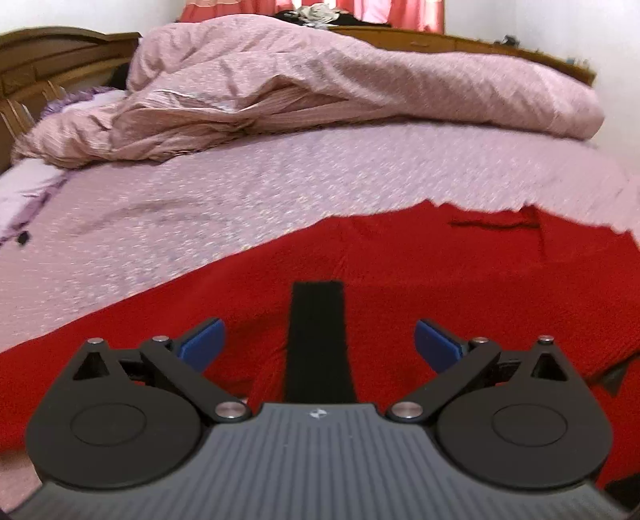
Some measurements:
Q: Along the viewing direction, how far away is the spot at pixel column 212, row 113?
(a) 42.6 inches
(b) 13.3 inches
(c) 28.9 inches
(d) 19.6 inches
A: (d) 19.6 inches
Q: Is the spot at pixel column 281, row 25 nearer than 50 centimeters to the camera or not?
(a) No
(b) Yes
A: (a) No
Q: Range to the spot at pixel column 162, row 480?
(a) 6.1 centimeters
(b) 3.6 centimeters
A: (b) 3.6 centimeters
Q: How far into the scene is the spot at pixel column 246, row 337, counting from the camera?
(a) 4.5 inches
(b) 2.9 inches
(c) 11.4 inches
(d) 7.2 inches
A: (d) 7.2 inches
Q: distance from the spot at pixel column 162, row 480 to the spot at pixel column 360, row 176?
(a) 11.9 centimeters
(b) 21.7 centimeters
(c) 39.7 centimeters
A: (c) 39.7 centimeters
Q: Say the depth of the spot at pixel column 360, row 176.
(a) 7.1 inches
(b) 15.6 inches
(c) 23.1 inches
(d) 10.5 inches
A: (b) 15.6 inches
